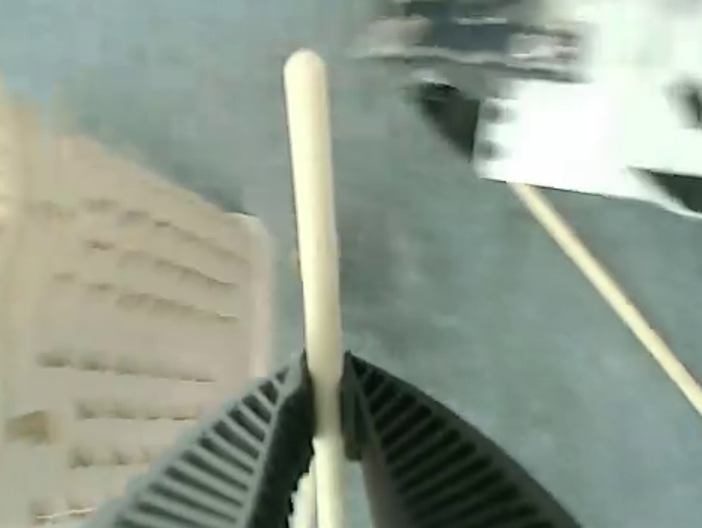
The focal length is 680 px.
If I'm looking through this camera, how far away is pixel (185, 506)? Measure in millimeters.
88 millimeters

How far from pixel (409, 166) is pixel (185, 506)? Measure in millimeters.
209 millimeters

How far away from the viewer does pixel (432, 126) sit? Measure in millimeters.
280 millimeters

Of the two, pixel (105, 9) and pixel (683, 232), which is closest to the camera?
pixel (683, 232)

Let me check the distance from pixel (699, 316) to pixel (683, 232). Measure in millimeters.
32 millimeters

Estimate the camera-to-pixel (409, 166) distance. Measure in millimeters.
280 millimeters

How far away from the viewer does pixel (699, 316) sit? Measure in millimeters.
250 millimeters

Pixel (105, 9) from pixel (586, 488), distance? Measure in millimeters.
296 millimeters

